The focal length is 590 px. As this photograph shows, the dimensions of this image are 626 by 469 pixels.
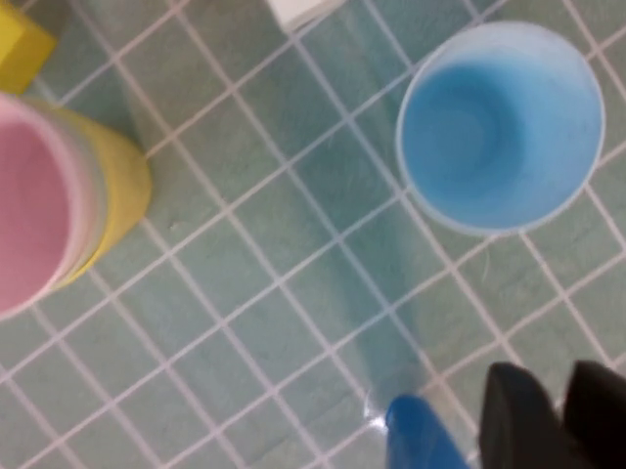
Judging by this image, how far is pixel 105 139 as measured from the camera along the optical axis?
263mm

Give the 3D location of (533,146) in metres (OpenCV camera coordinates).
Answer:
(0.103, -0.044, 0.270)

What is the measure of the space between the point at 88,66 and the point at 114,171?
101 mm

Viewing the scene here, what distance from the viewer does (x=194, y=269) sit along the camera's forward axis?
0.34m

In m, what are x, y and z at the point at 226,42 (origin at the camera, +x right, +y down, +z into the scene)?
(-0.043, -0.109, 0.322)

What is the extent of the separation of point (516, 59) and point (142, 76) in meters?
0.19

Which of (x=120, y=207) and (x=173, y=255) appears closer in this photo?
(x=120, y=207)

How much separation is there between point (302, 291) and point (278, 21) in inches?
5.87

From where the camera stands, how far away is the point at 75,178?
0.21m

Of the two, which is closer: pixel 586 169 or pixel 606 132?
pixel 586 169

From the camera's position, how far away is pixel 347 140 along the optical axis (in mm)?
326

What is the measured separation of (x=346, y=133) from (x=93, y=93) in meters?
0.14

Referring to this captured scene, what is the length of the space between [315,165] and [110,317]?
14.8 centimetres

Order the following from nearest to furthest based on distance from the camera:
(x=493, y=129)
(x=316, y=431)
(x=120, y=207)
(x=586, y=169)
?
(x=586, y=169) < (x=120, y=207) < (x=493, y=129) < (x=316, y=431)

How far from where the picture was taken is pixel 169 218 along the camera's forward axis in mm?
335

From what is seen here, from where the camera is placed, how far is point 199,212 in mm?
334

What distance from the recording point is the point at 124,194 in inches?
10.45

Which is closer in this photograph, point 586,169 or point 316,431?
point 586,169

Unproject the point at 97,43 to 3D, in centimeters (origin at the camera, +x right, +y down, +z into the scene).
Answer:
(-11.3, -10.8, 32.3)

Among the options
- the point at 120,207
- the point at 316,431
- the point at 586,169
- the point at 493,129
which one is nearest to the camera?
the point at 586,169

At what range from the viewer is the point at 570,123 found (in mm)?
247

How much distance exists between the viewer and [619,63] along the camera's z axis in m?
0.32

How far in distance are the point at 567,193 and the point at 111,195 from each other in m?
0.19
